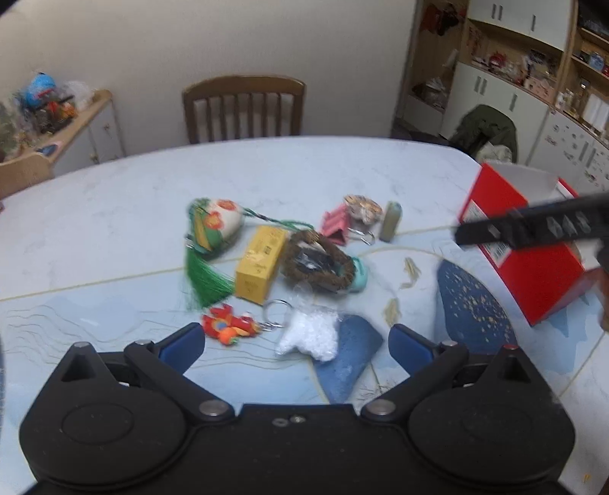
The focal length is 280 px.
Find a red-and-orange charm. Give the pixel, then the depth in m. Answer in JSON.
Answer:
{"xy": [228, 326], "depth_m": 0.236}

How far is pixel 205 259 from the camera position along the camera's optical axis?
29.9 centimetres

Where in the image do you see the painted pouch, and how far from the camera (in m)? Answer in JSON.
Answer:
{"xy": [217, 223], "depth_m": 0.286}

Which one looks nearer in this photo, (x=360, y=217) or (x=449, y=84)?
(x=360, y=217)

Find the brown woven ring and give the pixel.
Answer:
[318, 263]

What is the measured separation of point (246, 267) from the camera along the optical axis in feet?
0.837

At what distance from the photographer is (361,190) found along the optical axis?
41.6cm

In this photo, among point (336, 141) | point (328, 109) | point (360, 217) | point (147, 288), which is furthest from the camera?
point (328, 109)

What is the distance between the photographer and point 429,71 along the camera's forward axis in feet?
7.242

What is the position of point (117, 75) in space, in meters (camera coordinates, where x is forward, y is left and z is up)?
(0.734, 0.684, 0.697)

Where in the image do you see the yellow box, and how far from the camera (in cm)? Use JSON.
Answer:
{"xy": [261, 263], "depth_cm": 26.1}

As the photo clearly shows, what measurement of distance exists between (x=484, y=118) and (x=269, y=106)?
120.9 cm

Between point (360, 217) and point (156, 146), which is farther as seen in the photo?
point (156, 146)

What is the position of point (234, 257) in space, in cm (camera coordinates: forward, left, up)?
(30.5, 7.0, 0.2)

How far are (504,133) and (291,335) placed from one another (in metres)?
1.470

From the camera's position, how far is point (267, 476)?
0.133 ft

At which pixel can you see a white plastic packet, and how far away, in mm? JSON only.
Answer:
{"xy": [310, 335], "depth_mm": 225}

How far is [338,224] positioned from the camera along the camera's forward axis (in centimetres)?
32.1

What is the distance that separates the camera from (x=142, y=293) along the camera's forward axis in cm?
26.1

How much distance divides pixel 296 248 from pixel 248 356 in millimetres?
112

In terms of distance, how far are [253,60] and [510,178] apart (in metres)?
0.986

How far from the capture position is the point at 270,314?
0.261 meters
